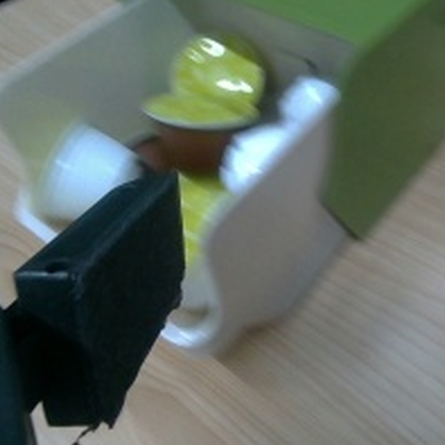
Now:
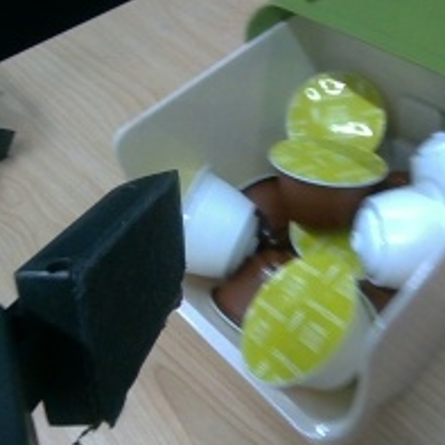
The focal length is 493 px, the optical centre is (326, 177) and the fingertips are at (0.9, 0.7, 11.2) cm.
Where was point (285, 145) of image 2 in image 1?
[162, 98]
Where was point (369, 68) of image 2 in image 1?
[245, 28]
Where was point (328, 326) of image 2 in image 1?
[193, 246]
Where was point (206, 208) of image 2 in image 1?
[86, 158]
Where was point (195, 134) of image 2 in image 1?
[76, 94]
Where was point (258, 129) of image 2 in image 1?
[141, 90]
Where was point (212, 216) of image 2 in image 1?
[92, 165]
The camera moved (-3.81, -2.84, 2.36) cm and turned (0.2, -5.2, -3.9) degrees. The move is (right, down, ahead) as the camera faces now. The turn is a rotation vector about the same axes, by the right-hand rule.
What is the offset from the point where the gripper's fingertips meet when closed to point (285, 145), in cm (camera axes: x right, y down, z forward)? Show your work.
In image 1: (162, 98)
Lens distortion: small
With the camera's turn undone = (162, 98) rotated by (-0.2, 5.2, 3.9) degrees = (216, 93)
Shift in x = 216 − 285 = -69 px
Pixels from centre = 216 − 326 = -110 px
Depth = (focal length × move right − pixels from centre × move ahead) / shift = (493 × (-3.81) − (-110) × 2.36) / (-69) = (-1878.33 − (-259.6)) / (-69) = -1618.73 / (-69) = 23.5 cm
Right of the camera = (x − centre x) × depth / focal length = (285 − 326) × 23.5 / 493 = -2.0 cm
Down from the camera = (y − centre y) × depth / focal length = (145 − 177) × 23.5 / 493 = -1.5 cm
Offset = (right, down, depth) − fingertips = (-2.0, -1.5, 23.5) − (0.9, 0.7, 11.2) = (-2.9, -2.2, 12.3) cm
Between the fingers? no
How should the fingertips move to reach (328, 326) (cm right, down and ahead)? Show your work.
In image 1: (193, 246)
Lens distortion: small
With the camera's turn undone = (193, 246) rotated by (-0.2, 5.2, 3.9) degrees = (236, 239)
Shift in x = 236 − 328 = -92 px
Pixels from centre = 236 − 326 = -90 px
Depth = (focal length × move right − pixels from centre × move ahead) / shift = (493 × (-3.81) − (-90) × 2.36) / (-92) = (-1878.33 − (-212.4)) / (-92) = -1665.93 / (-92) = 18.1 cm
Right of the camera = (x − centre x) × depth / focal length = (328 − 326) × 18.1 / 493 = 0.1 cm
Down from the camera = (y − centre y) × depth / focal length = (326 − 177) × 18.1 / 493 = 5.5 cm
Offset = (right, down, depth) − fingertips = (0.1, 5.5, 18.1) − (0.9, 0.7, 11.2) = (-0.8, 4.8, 6.9) cm
Between the fingers? no
